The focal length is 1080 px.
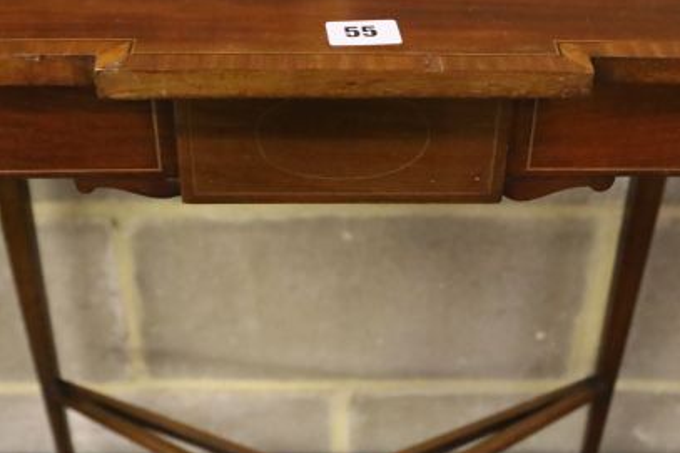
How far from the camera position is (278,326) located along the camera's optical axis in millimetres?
1216

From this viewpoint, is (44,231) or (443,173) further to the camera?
(44,231)

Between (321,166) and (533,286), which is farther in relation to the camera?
(533,286)

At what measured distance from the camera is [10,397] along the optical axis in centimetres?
128

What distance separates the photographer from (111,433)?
4.34ft

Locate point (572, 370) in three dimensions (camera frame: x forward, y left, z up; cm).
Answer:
(126, -27, -17)

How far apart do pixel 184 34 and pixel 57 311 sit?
680 millimetres

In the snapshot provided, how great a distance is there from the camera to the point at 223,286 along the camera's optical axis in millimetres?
1181

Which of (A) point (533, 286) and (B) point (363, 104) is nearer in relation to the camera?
(B) point (363, 104)

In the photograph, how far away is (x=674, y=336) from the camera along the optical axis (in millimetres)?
1245

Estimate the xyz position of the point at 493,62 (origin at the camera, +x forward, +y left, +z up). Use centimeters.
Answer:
(57, -8, 9)

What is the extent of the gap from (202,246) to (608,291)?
1.47 ft

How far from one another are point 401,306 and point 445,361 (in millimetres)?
97

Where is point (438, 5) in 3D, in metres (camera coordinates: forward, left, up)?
(0.63, -0.06, 0.13)

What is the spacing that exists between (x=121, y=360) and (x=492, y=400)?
439 mm

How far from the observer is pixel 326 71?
0.56 meters

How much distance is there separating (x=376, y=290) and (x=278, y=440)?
0.26 m

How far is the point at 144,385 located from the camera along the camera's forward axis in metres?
1.26

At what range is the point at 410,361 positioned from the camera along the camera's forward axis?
125 centimetres

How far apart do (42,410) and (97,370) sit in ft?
0.33

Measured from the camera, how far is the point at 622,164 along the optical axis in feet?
2.12
